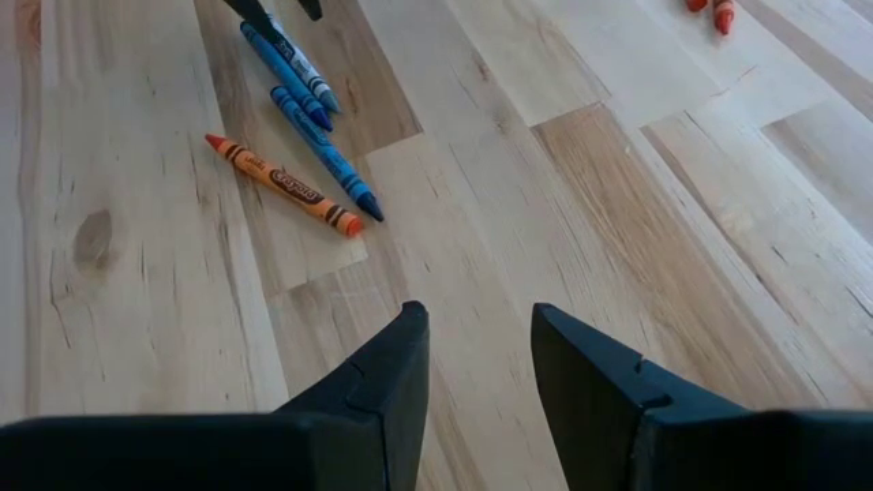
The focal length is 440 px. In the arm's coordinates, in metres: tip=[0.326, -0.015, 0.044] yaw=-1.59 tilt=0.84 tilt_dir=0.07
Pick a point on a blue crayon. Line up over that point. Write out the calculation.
Blue crayon: pixel (344, 172)
Where the gripper would land: (489, 367)
Offset right in the picture ≈ -0.059 m
Offset up in the picture ≈ 0.082 m
Picture right, in the arm's axes = (cos(yaw), sin(yaw)) = (cos(-1.59), sin(-1.59)) = (-0.019, -1.000)
Picture up, in the arm's axes = (-sin(yaw), cos(yaw)) = (1.000, -0.019)
Move = offset right · picture right + offset up · picture up = -0.059 · (-0.019, -1.000) + 0.082 · (1.000, -0.019) = (0.083, 0.057) m
Goal = tip + move = (0.326, -0.015) + (0.083, 0.057) = (0.409, 0.042) m
Length of the move = √(0.083² + 0.057²) = 0.101 m
Lined up already (within 0.02 m)? 0.101 ≥ 0.02, so no
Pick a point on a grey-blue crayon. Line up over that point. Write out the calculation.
Grey-blue crayon: pixel (302, 67)
Where the gripper would land: (489, 367)
Offset right in the picture ≈ -0.086 m
Offset up in the picture ≈ 0.145 m
Picture right, in the arm's axes = (cos(yaw), sin(yaw)) = (cos(-1.59), sin(-1.59)) = (-0.019, -1.000)
Picture up, in the arm's axes = (-sin(yaw), cos(yaw)) = (1.000, -0.019)
Move = offset right · picture right + offset up · picture up = -0.086 · (-0.019, -1.000) + 0.145 · (1.000, -0.019) = (0.147, 0.083) m
Goal = tip + move = (0.326, -0.015) + (0.147, 0.083) = (0.473, 0.068) m
Length of the move = √(0.147² + 0.083²) = 0.169 m
Lined up already (within 0.02 m)? 0.169 ≥ 0.02, so no
